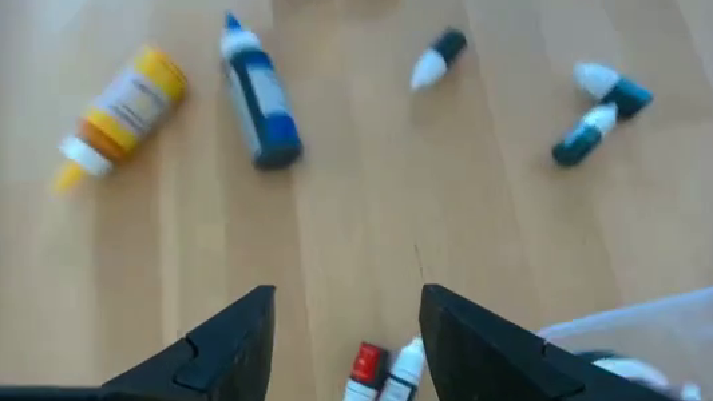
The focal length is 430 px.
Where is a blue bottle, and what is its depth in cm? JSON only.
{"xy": [260, 102], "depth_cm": 27.9}
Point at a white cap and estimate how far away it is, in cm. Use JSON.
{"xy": [75, 149], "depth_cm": 28.7}
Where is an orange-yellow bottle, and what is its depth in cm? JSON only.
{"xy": [143, 94], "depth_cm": 29.3}
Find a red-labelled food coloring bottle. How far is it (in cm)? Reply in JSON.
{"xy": [367, 377], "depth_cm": 24.5}
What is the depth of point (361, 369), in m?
0.247
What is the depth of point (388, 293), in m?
0.273
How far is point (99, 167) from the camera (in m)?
0.296
